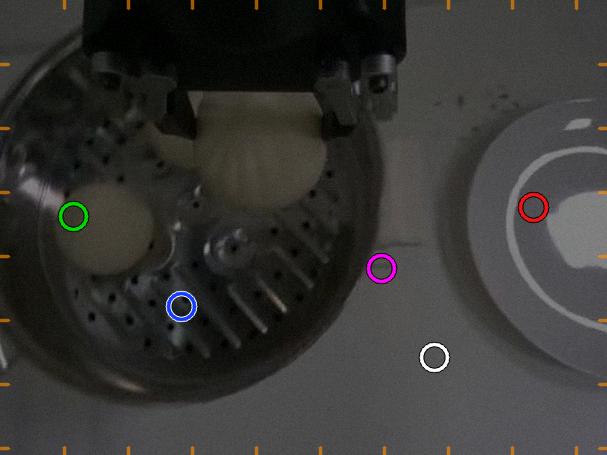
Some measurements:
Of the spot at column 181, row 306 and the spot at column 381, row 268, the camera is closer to the spot at column 181, row 306.
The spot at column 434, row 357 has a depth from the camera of 462 mm.
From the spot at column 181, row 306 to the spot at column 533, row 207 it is 411 mm.
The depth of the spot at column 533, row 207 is 492 mm.
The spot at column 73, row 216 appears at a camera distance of 305 mm.
